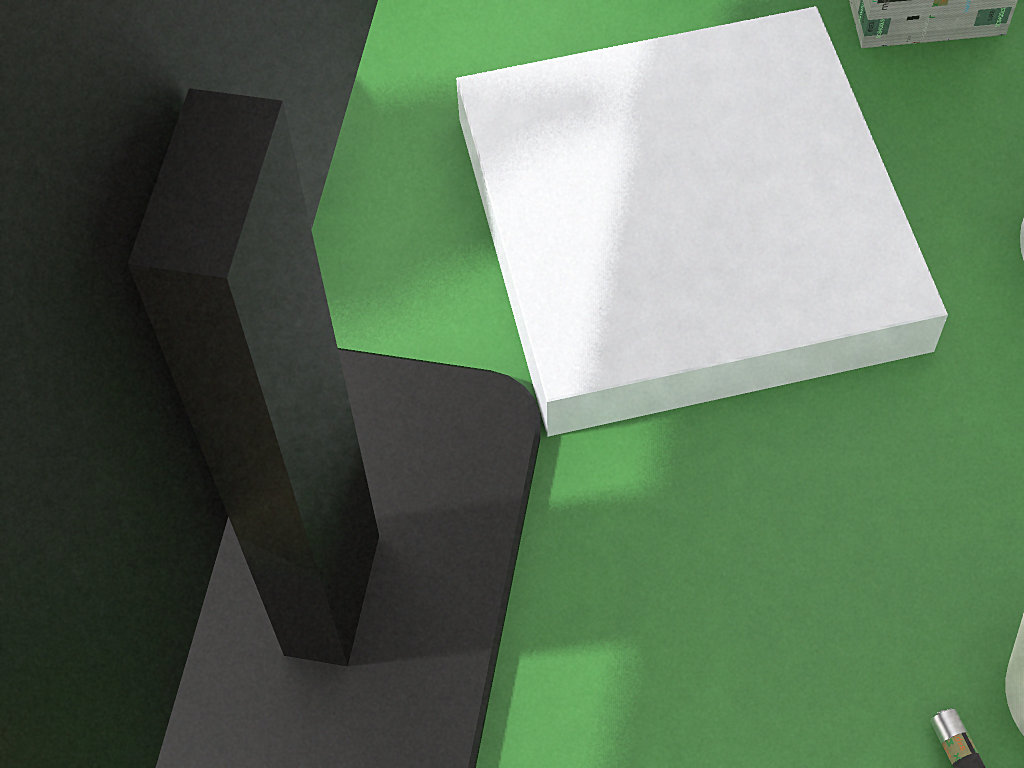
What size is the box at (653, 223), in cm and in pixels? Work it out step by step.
Actual size ≈ 17.0 cm
Opposite edges: (498, 258), (886, 172)
Size in pixels = √((886 - 498)² + (258 - 172)²) = 397 px
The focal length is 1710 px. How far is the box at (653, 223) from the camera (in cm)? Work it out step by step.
Distance from the camera = focal length · actual size / size in pixels = 1710 · 17.0 / 397 = 73.2 cm
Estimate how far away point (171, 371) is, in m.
0.460
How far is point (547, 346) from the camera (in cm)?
68.9
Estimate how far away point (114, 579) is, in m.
0.444
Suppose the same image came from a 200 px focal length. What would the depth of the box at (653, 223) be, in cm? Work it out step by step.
Distance from the camera = focal length · actual size / size in pixels = 200 · 17.0 / 397 = 8.6 cm
